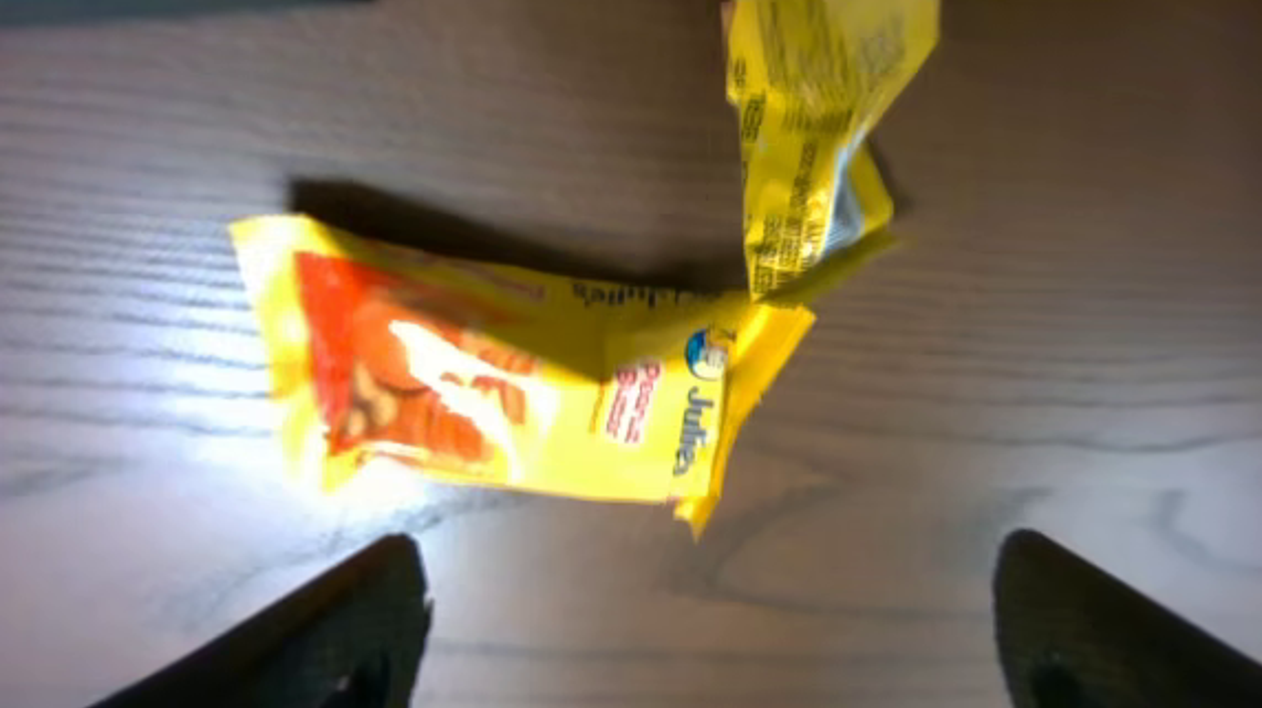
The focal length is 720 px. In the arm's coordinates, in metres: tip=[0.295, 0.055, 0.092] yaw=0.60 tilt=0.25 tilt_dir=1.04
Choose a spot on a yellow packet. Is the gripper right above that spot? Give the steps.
Yellow packet: at (835, 12)
Spot straight below the gripper: (630, 383)
Gap right in the picture ≈ 0.038 m
Gap up in the picture ≈ 0.077 m
Picture right, in the arm's axes = (cos(yaw), sin(yaw)) = (cos(0.60), sin(0.60)) = (0.825, 0.565)
Picture up, in the arm's axes = (-sin(yaw), cos(yaw)) = (-0.565, 0.825)
Move = gap right × picture right + gap up × picture up = 0.038 × (0.825, 0.565) + 0.077 × (-0.565, 0.825) = (-0.012, 0.085) m
New position = tip + move = (0.295, 0.055) + (-0.012, 0.085) = (0.283, 0.140) m
Distance to move = √((-0.012)² + 0.085²) = 0.086 m
Lined up (within 0.02 m)? 0.086 ≥ 0.02, so no
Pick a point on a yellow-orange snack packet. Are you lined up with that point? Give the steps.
Yellow-orange snack packet: at (508, 376)
Spot straight below the gripper: (630, 383)
Gap right in the picture ≈ -0.026 m
Gap up in the picture ≈ 0.004 m
Picture right, in the arm's axes = (cos(yaw), sin(yaw)) = (cos(0.60), sin(0.60)) = (0.825, 0.565)
Picture up, in the arm's axes = (-sin(yaw), cos(yaw)) = (-0.565, 0.825)
Move = gap right × picture right + gap up × picture up = -0.026 × (0.825, 0.565) + 0.004 × (-0.565, 0.825) = (-0.024, -0.011) m
New position = tip + move = (0.295, 0.055) + (-0.024, -0.011) = (0.271, 0.044) m
Distance to move = √((-0.024)² + (-0.011)²) = 0.026 m
Lined up (within 0.02 m)? 0.026 ≥ 0.02, so no
